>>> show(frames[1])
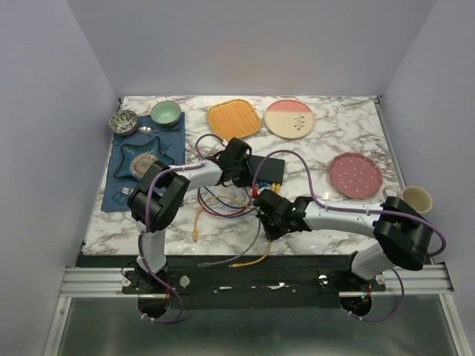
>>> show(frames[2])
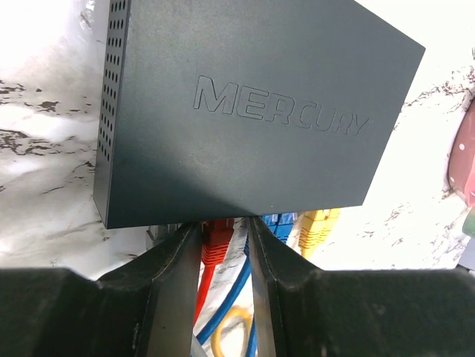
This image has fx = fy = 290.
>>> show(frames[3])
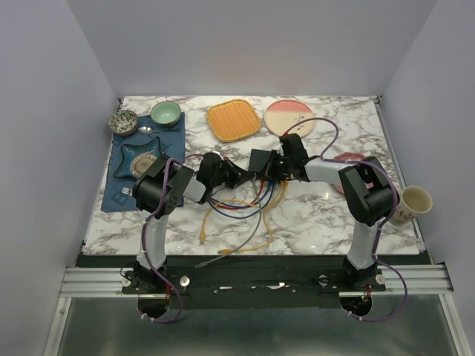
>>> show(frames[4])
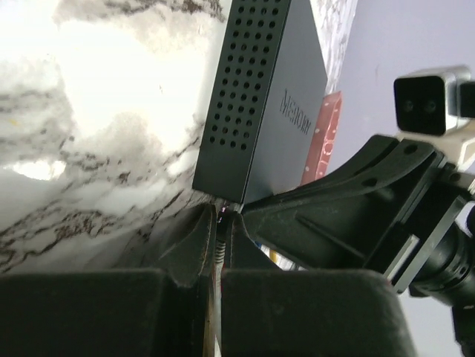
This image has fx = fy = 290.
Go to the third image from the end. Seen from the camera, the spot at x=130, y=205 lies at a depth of 10 cm.
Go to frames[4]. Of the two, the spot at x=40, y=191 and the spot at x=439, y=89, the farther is the spot at x=439, y=89.
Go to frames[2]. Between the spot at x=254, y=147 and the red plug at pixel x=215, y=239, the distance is 5 cm.
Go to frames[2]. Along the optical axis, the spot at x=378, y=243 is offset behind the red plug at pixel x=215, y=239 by 15 cm.
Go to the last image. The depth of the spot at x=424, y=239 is 16 cm.
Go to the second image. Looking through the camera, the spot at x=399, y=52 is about 14 cm away.
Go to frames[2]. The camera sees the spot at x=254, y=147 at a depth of 12 cm.
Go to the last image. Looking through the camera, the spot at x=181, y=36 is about 10 cm away.
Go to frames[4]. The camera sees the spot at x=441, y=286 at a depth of 20 cm.
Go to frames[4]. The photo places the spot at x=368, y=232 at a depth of 17 cm.
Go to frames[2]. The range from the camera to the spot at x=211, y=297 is 18 cm.
